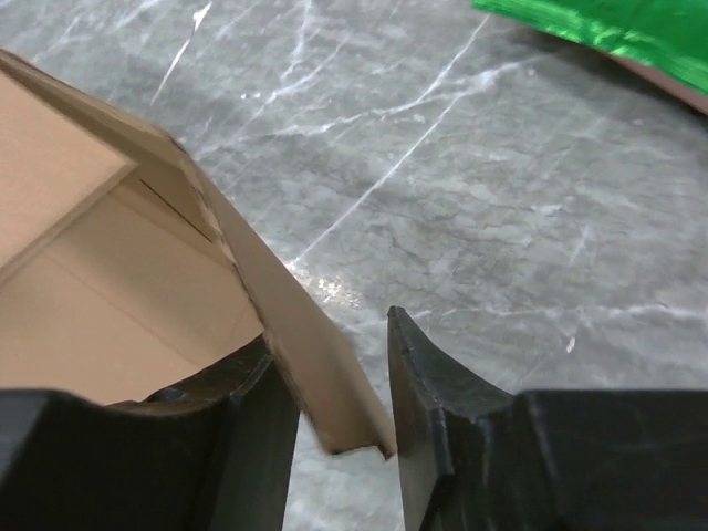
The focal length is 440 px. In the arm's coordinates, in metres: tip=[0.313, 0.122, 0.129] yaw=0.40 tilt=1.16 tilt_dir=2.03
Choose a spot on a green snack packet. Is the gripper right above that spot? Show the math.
Green snack packet: pixel (662, 33)
Spot straight below the gripper: (382, 347)
Offset right in the picture: about 0.151 m
Offset up in the picture: about 0.150 m
Picture right, in the arm's axes = (cos(yaw), sin(yaw)) = (cos(0.40), sin(0.40)) = (0.921, 0.389)
Picture up, in the arm's axes = (-sin(yaw), cos(yaw)) = (-0.389, 0.921)
Move = offset right * picture right + offset up * picture up = 0.151 * (0.921, 0.389) + 0.150 * (-0.389, 0.921) = (0.081, 0.197) m
Target = tip + move = (0.313, 0.122) + (0.081, 0.197) = (0.394, 0.319) m
Length of the move = sqrt(0.081^2 + 0.197^2) = 0.213 m
Lined up (within 0.02 m)? 0.213 >= 0.02, so no
